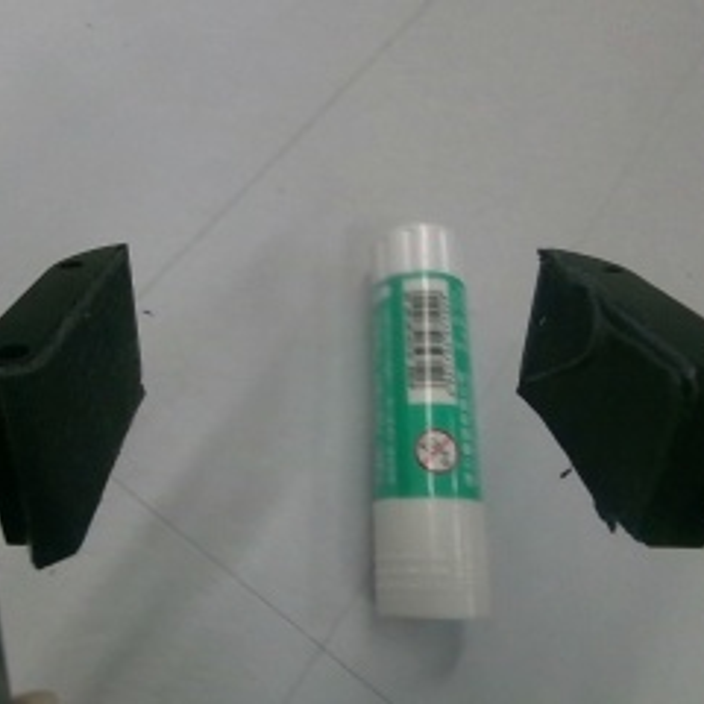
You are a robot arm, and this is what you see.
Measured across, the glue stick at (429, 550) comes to 2 cm.
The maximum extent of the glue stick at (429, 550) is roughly 10 cm.
